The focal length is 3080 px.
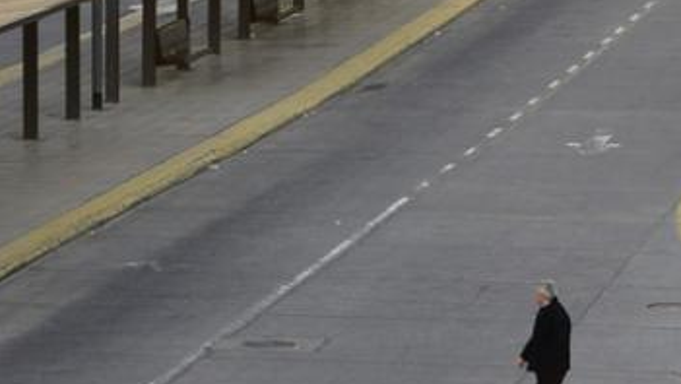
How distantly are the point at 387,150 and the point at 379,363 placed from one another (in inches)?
628

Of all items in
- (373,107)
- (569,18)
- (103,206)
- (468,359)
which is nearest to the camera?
(468,359)

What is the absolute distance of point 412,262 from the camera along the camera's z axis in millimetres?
44816

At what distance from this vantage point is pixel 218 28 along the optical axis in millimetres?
65509

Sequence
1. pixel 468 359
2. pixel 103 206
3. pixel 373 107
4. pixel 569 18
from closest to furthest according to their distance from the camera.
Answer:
pixel 468 359
pixel 103 206
pixel 373 107
pixel 569 18

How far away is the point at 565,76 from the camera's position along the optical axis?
6199cm

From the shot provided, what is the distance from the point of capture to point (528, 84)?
61051 mm

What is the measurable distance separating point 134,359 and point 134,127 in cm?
1798

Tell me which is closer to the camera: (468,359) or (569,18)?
(468,359)

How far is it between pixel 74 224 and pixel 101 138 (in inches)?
321

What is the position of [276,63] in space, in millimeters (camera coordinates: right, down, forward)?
(-1326, -2673, 63761)

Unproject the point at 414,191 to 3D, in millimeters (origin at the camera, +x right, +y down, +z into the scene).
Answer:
(1210, -16, 50489)

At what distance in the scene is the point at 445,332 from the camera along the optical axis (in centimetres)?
4041

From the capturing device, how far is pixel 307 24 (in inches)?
2727

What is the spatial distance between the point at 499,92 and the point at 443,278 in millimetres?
16841

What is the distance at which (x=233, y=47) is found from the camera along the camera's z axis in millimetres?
66192

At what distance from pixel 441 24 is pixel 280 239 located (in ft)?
74.7

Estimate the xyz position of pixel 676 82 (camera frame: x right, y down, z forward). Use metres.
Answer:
(6.70, -2.19, 61.21)

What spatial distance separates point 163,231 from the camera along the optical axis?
155 ft

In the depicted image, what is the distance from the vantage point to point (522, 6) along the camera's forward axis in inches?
2824

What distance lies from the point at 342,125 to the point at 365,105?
84.1 inches

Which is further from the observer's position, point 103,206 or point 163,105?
point 163,105

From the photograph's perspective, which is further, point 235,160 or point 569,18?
point 569,18
